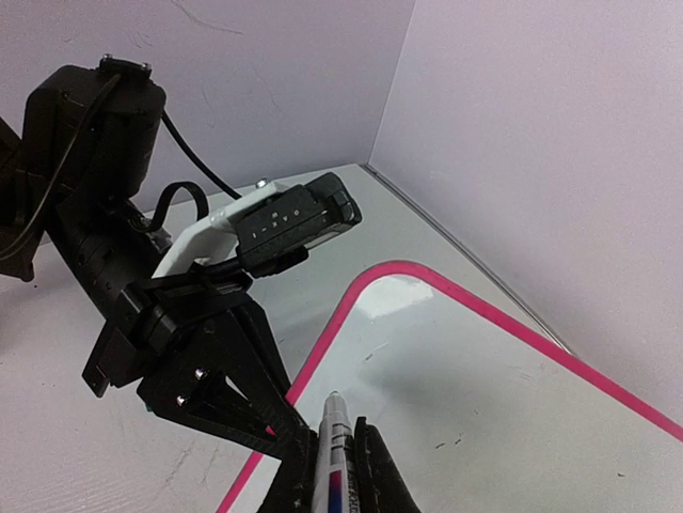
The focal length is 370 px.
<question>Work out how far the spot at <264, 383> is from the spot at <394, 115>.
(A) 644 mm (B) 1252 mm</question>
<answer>(A)</answer>
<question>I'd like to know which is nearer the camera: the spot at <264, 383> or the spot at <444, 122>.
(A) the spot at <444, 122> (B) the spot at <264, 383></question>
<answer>(B)</answer>
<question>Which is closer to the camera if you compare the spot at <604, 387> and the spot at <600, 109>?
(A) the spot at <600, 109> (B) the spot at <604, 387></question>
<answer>(B)</answer>
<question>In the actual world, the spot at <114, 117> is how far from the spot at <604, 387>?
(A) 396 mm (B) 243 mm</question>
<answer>(B)</answer>
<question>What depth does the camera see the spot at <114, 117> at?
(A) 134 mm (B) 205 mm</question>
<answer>(A)</answer>
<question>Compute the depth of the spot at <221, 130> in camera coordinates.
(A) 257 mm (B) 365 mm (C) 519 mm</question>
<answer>(C)</answer>
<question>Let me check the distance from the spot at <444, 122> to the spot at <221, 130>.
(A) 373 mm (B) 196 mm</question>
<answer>(A)</answer>
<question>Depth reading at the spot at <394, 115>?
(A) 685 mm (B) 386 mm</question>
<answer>(A)</answer>
